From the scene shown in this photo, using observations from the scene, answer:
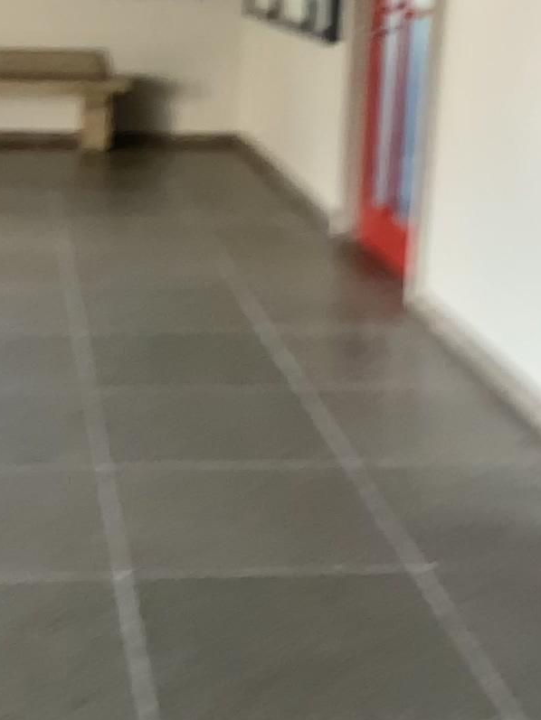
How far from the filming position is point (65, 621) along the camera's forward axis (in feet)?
10.2

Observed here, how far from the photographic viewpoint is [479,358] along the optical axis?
4953 mm

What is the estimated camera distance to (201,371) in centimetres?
486

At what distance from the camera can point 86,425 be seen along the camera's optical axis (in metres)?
4.31

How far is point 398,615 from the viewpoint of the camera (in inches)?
126

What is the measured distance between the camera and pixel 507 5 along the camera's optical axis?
4658 millimetres

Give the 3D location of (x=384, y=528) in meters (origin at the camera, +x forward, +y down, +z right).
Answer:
(3.68, 0.42, 0.28)

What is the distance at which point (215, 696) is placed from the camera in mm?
2835

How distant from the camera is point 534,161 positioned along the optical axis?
4.46 meters

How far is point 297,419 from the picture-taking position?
4.45 metres
